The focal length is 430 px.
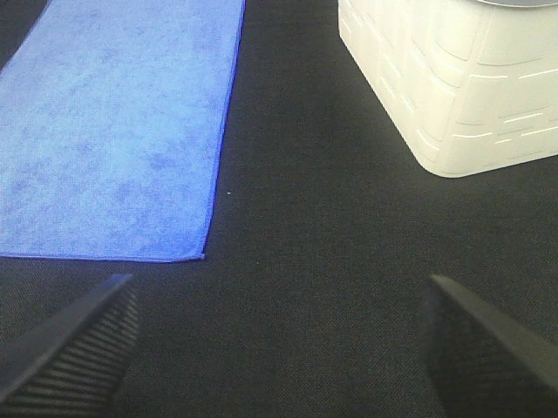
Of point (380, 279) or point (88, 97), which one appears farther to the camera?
point (88, 97)

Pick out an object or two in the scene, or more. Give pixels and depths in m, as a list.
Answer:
- cream ribbed plastic bin (453, 87): 0.328 m

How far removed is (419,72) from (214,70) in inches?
11.08

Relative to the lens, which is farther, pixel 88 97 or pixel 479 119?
pixel 88 97

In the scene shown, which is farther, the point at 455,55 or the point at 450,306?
the point at 455,55

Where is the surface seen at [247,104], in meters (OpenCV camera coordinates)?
(-0.038, -0.107, 0.516)

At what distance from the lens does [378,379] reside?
316mm

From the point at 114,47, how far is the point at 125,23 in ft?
0.199

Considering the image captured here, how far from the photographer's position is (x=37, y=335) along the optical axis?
8.6 centimetres

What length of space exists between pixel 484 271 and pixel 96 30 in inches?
22.92

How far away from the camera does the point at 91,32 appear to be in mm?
622

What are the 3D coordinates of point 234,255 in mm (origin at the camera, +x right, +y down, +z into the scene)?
(-41, 56, 393)

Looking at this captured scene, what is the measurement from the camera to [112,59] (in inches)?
22.81

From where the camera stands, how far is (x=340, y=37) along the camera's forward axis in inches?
22.95

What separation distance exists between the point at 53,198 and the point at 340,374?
32.0 cm

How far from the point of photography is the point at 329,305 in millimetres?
355

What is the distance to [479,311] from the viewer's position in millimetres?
96

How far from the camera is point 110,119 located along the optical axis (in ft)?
1.663
